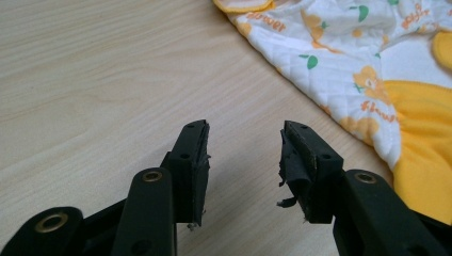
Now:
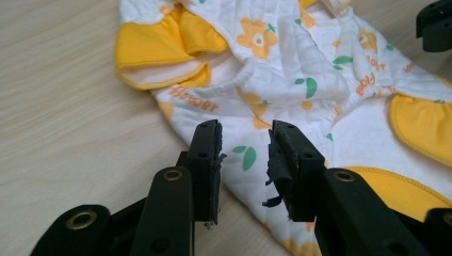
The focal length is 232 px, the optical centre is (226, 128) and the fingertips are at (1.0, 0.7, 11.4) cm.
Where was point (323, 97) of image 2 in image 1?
[372, 24]
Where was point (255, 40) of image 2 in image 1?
out of view
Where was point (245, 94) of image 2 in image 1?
[308, 17]
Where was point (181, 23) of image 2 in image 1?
out of view
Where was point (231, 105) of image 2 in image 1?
[295, 27]
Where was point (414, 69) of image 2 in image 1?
out of view
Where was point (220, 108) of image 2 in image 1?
[286, 29]
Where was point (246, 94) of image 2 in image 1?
[309, 16]
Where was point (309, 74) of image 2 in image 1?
[361, 3]
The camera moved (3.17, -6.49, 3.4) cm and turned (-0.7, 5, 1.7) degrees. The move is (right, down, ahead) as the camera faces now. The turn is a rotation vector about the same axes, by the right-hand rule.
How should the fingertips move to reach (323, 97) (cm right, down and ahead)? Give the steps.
Same point in image 1: (372, 24)
Lens distortion: small
With the camera's turn undone = (372, 24) rotated by (0.7, -5, -1.7) degrees = (343, 22)
Disparity in y = 22 - 97 = -75 px
Pixels from centre = 22 - 128 = -106 px
Depth = (focal length × move down - pixels from centre × move ahead) / disparity = (232 × (-6.49) - (-106) × 3.4) / (-75) = (-1505.68 - (-360.4)) / (-75) = -1145.28 / (-75) = 15.3 cm
Right of the camera = (x - centre x) × depth / focal length = (323 - 226) × 15.3 / 232 = 6.4 cm
Down from the camera = (y - centre y) × depth / focal length = (97 - 128) × 15.3 / 232 = -2.0 cm
Offset = (right, down, depth) - fingertips = (6.4, -2.0, 15.3) - (1.0, 0.7, 11.4) = (5.4, -2.7, 3.9) cm
Between the fingers? no
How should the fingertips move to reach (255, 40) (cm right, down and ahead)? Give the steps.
Same point in image 1: out of view, so can't triangulate
Estimated depth ≈ 16.5 cm
Right of the camera = (x - centre x) × depth / focal length = (255 - 226) × 16.5 / 232 = 2.1 cm
Down from the camera = (y - centre y) × depth / focal length = (40 - 128) × 16.5 / 232 = -6.3 cm
Offset = (right, down, depth) - fingertips = (2.1, -6.3, 16.5) - (1.0, 0.7, 11.4) = (1.1, -7.0, 5.1) cm
Between the fingers? no
